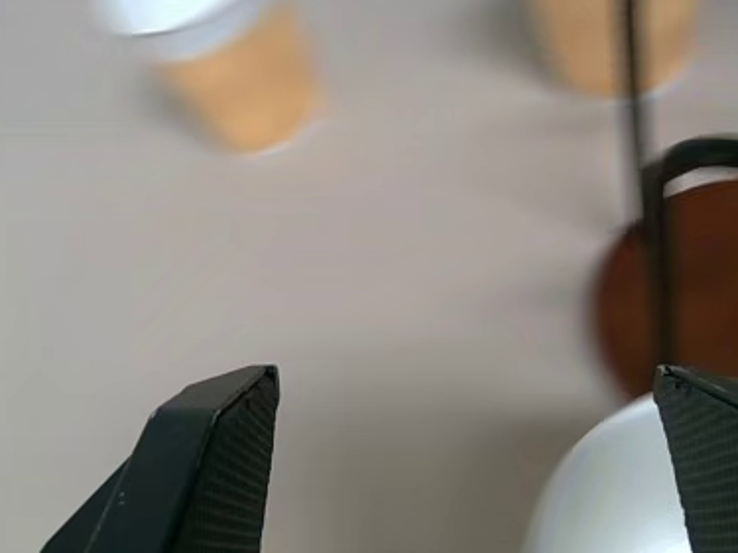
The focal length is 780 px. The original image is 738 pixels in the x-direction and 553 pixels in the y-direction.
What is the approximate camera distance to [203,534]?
0.070 m

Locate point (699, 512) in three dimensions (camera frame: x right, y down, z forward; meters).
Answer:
(0.040, 0.029, 0.092)

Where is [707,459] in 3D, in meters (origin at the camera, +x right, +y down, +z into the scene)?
(0.040, 0.022, 0.090)

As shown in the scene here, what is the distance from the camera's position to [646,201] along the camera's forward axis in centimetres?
17.1

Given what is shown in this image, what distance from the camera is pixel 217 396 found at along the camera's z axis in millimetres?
87

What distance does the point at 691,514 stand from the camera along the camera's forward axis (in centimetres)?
9.4

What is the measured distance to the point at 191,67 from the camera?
33.2cm

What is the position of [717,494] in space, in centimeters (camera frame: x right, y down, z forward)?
(4.0, 2.5, 8.6)

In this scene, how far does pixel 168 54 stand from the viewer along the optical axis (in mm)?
327

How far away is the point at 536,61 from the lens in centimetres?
35.4

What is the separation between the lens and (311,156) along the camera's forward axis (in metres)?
0.372

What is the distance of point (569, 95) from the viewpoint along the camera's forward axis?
0.336 metres

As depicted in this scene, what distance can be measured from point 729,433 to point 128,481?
0.063 m
